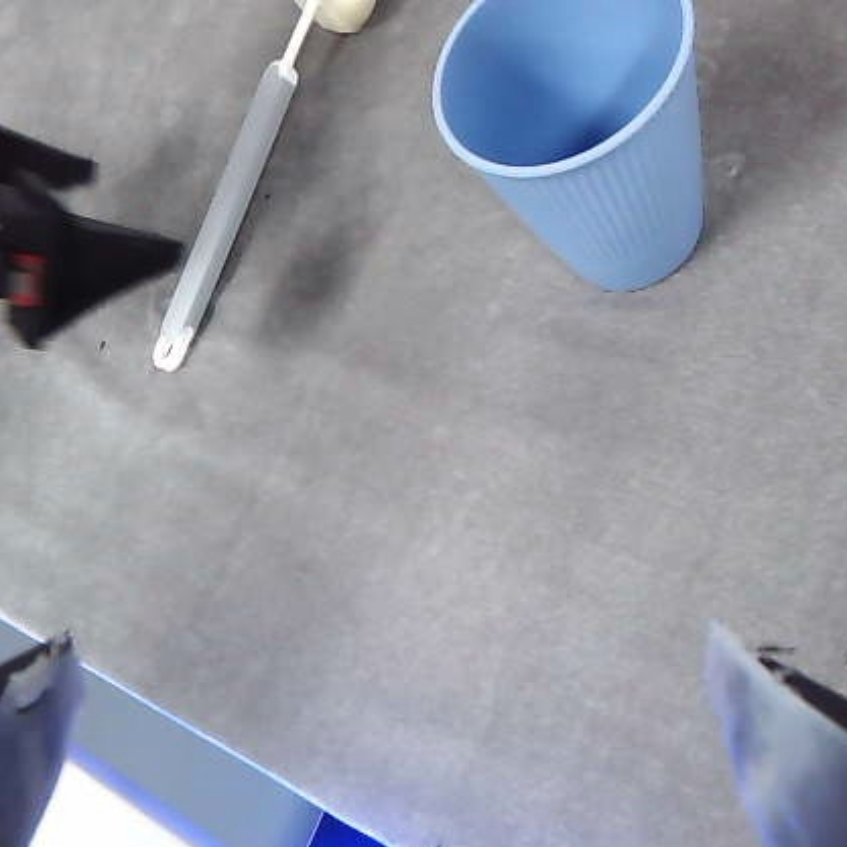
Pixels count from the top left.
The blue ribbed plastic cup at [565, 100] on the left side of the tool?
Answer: no
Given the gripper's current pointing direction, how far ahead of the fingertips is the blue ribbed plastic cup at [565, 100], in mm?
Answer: Estimated 262mm.
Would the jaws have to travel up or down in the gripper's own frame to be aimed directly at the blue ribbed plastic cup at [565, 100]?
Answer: Shift up.
